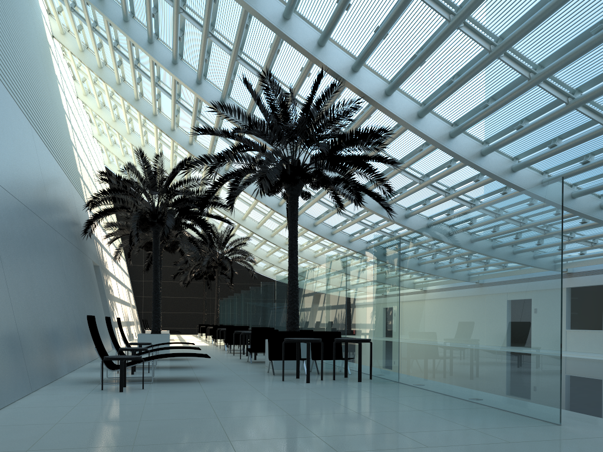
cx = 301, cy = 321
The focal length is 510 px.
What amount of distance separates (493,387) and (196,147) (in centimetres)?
1997

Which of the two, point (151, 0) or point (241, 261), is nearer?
point (151, 0)

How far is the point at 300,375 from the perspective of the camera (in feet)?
33.7

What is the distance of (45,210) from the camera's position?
11.6 m

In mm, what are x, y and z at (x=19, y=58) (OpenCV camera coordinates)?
(-6842, -6374, 12439)

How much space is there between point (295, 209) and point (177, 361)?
16.9 feet

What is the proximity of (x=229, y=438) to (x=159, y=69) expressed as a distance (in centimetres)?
1832

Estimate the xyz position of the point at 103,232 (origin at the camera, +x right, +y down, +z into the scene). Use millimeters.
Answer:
(-9839, -4421, 25568)

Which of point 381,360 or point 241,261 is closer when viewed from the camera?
point 381,360

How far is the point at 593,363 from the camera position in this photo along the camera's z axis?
1507 cm

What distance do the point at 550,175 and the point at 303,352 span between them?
811 centimetres

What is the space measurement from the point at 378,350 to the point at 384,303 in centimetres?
84

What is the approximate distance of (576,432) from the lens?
5.12 meters

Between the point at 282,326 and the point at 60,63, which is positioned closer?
the point at 282,326

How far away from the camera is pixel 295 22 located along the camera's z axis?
1168 cm

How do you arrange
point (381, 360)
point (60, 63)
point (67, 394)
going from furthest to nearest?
point (60, 63) → point (381, 360) → point (67, 394)

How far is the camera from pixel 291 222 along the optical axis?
12.2m

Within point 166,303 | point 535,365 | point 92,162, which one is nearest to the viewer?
point 535,365

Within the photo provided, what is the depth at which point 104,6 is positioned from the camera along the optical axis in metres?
16.4

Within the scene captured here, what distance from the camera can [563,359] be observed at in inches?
660

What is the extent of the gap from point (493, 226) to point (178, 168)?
1163 centimetres

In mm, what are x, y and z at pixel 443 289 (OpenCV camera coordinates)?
(2153, -479, 7771)

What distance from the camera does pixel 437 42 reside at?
9947mm
